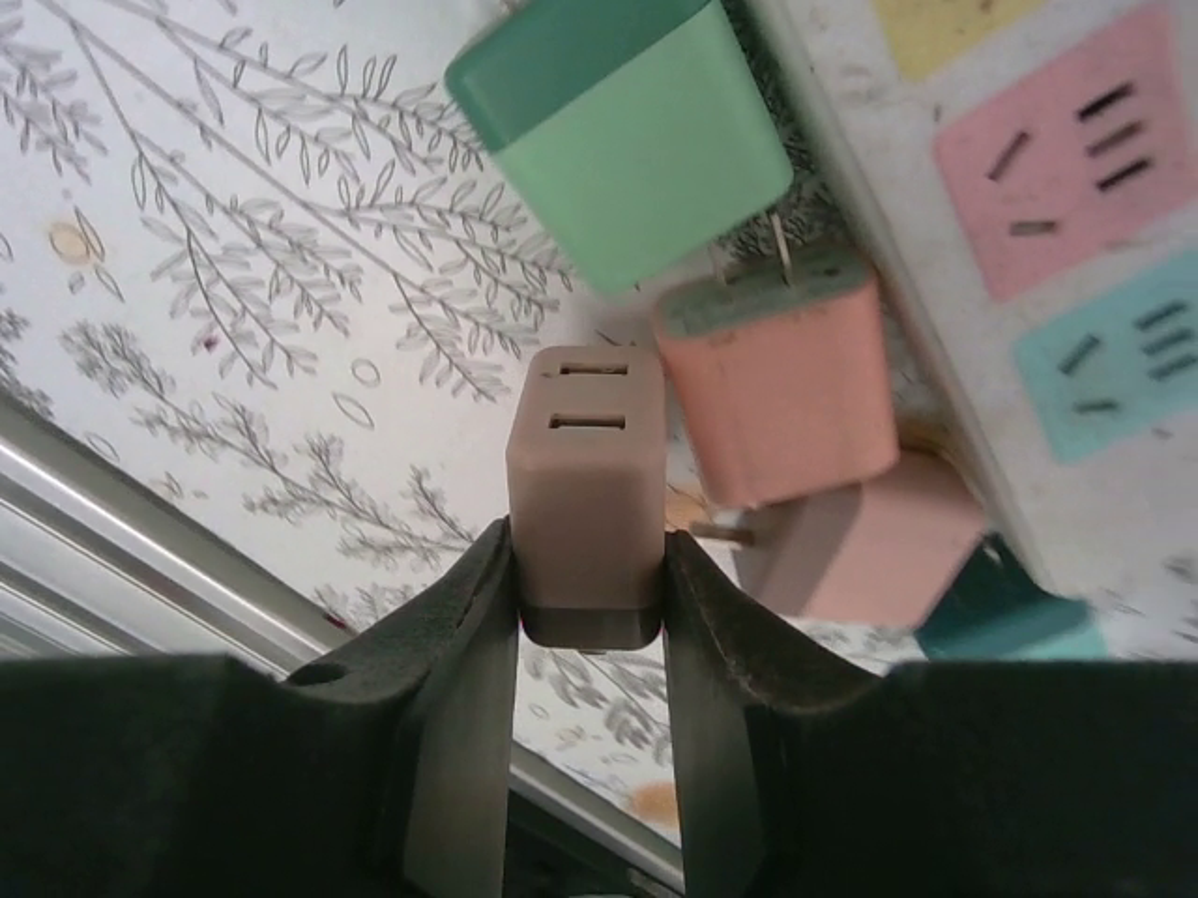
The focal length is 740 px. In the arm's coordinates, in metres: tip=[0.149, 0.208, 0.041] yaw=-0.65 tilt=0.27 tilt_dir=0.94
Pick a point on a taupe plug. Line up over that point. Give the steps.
Taupe plug: at (586, 468)
Going straight down, the gripper lands at: (594, 540)
Offset right in the image ≈ -0.001 m
Offset up in the image ≈ 0.029 m
Image right, in the arm's axes = (cos(yaw), sin(yaw)) = (cos(-0.65), sin(-0.65)) = (0.796, -0.605)
Image up, in the arm's axes = (-sin(yaw), cos(yaw)) = (0.605, 0.796)
Move = offset right × image right + offset up × image up = -0.001 × (0.796, -0.605) + 0.029 × (0.605, 0.796) = (0.017, 0.024) m
Goal = tip + move = (0.149, 0.208) + (0.017, 0.024) = (0.166, 0.232) m
Distance to move = √(0.017² + 0.024²) = 0.029 m
Lined up to begin with (within 0.02 m)? 0.029 ≥ 0.02, so no
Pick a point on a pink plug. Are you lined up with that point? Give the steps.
Pink plug: at (775, 393)
Going straight down, the gripper lands at: (594, 540)
Offset right in the image ≈ 0.034 m
Offset up in the image ≈ 0.030 m
Image right, in the arm's axes = (cos(yaw), sin(yaw)) = (cos(-0.65), sin(-0.65)) = (0.796, -0.605)
Image up, in the arm's axes = (-sin(yaw), cos(yaw)) = (0.605, 0.796)
Move = offset right × image right + offset up × image up = 0.034 × (0.796, -0.605) + 0.030 × (0.605, 0.796) = (0.045, 0.003) m
Goal = tip + move = (0.149, 0.208) + (0.045, 0.003) = (0.194, 0.211) m
Distance to move = √(0.045² + 0.003²) = 0.045 m
Lined up (within 0.02 m)? 0.045 ≥ 0.02, so no
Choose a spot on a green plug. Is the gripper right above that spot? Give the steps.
Green plug: at (628, 135)
Going straight down, the gripper lands at: (594, 540)
Offset right in the image ≈ 0.005 m
Offset up in the image ≈ 0.076 m
Image right, in the arm's axes = (cos(yaw), sin(yaw)) = (cos(-0.65), sin(-0.65)) = (0.796, -0.605)
Image up, in the arm's axes = (-sin(yaw), cos(yaw)) = (0.605, 0.796)
Move = offset right × image right + offset up × image up = 0.005 × (0.796, -0.605) + 0.076 × (0.605, 0.796) = (0.050, 0.057) m
Goal = tip + move = (0.149, 0.208) + (0.050, 0.057) = (0.199, 0.265) m
Distance to move = √(0.050² + 0.057²) = 0.076 m
Lined up (within 0.02 m)? 0.076 ≥ 0.02, so no
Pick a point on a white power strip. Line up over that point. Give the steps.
White power strip: at (1049, 244)
Going straight down, the gripper lands at: (594, 540)
Offset right in the image ≈ 0.075 m
Offset up in the image ≈ 0.060 m
Image right, in the arm's axes = (cos(yaw), sin(yaw)) = (cos(-0.65), sin(-0.65)) = (0.796, -0.605)
Image up, in the arm's axes = (-sin(yaw), cos(yaw)) = (0.605, 0.796)
Move = offset right × image right + offset up × image up = 0.075 × (0.796, -0.605) + 0.060 × (0.605, 0.796) = (0.096, 0.002) m
Goal = tip + move = (0.149, 0.208) + (0.096, 0.002) = (0.245, 0.210) m
Distance to move = √(0.096² + 0.002²) = 0.096 m
Lined up to begin with (within 0.02 m)? 0.096 ≥ 0.02, so no
